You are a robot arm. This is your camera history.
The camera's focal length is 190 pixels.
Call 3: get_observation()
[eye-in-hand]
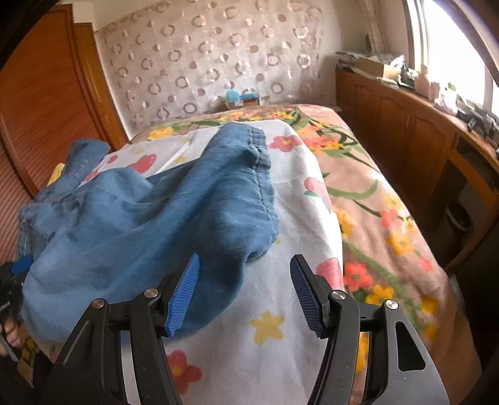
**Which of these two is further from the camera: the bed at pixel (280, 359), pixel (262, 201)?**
Pixel (262, 201)

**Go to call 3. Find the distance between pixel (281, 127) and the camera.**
32.6cm

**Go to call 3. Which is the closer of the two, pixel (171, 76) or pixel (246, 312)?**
Pixel (246, 312)

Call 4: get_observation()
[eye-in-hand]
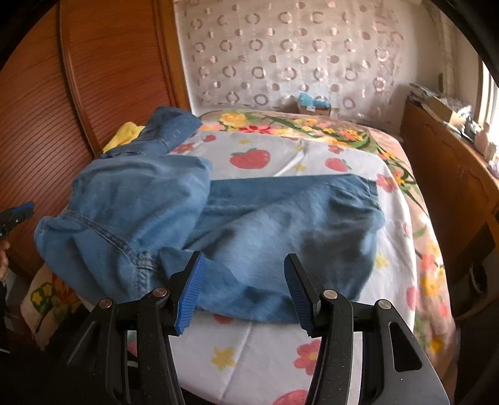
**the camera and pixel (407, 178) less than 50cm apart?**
No

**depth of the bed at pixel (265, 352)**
13.6cm

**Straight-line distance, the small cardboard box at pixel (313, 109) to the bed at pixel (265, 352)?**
187.0cm

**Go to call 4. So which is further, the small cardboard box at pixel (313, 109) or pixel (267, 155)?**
The small cardboard box at pixel (313, 109)

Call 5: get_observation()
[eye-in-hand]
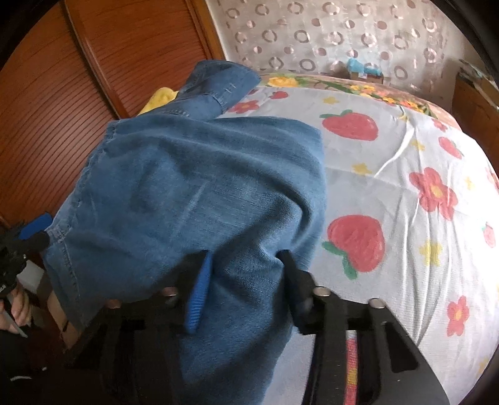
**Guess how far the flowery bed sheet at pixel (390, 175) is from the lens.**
14.6cm

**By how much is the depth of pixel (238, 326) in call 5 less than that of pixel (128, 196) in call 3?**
12.4cm

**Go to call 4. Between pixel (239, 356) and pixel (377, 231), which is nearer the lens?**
Pixel (239, 356)

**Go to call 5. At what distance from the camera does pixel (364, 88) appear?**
80.8cm

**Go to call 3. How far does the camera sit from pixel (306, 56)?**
136.4cm

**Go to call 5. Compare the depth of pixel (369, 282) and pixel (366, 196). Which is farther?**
Pixel (366, 196)

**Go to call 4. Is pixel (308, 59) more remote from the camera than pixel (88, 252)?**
Yes

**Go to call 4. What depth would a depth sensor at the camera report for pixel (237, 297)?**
16.9cm

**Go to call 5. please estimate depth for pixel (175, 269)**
10.4cm

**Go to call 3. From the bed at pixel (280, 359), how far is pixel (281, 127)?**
34.0cm

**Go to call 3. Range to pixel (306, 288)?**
8.4cm

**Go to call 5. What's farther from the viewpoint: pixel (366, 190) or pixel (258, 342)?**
Pixel (366, 190)

